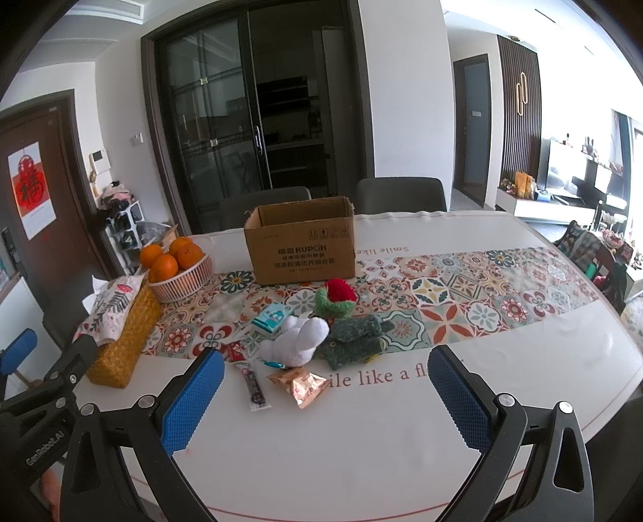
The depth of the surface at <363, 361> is 39 cm.
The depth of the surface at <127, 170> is 139 cm.
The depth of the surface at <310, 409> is 33 cm.
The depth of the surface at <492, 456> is 4 cm.
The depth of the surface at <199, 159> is 154 cm.
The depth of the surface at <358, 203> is 90 cm.
